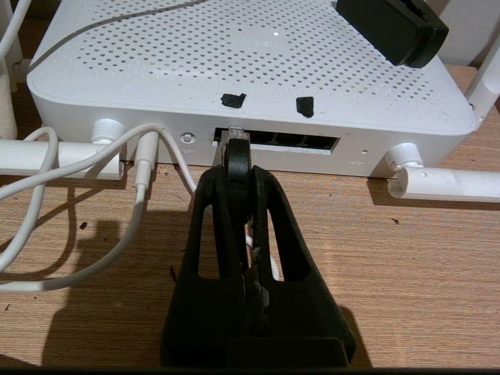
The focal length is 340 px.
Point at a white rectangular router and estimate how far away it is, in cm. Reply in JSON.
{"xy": [136, 69], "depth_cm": 14.6}
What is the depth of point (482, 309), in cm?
13.8
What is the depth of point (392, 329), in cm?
13.1
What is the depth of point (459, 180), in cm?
14.4
